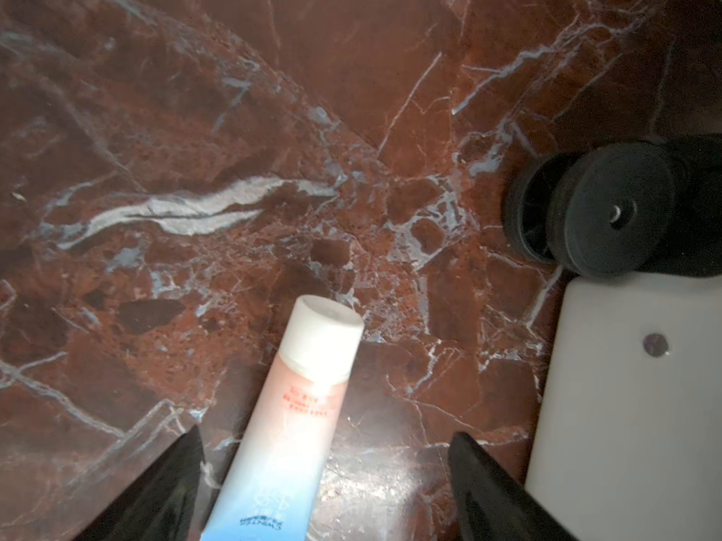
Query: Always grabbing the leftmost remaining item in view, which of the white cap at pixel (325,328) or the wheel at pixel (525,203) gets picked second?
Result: The wheel.
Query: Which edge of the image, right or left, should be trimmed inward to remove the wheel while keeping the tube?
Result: Right.
